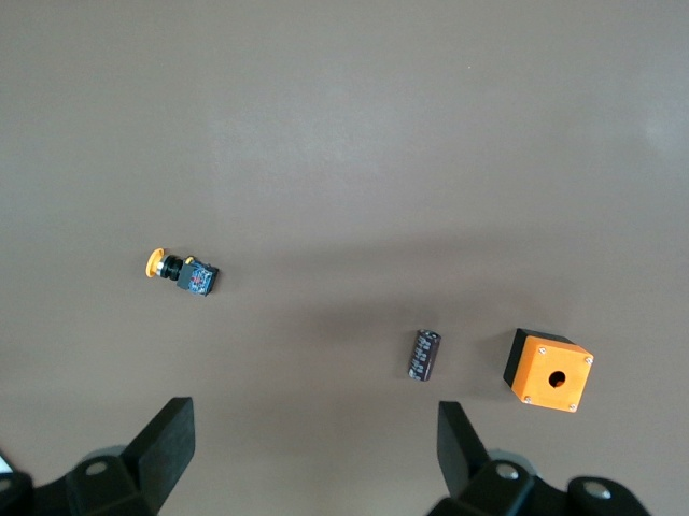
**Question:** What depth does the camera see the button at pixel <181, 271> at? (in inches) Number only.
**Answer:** 20.1

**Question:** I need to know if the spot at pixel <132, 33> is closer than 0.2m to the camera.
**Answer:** nope

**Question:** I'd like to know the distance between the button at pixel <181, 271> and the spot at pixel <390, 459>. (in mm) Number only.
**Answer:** 386

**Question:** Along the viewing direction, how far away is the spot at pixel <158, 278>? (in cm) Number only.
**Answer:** 54.4

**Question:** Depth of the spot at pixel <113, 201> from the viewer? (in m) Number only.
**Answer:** 0.527

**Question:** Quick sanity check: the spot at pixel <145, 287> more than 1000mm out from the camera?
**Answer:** nope

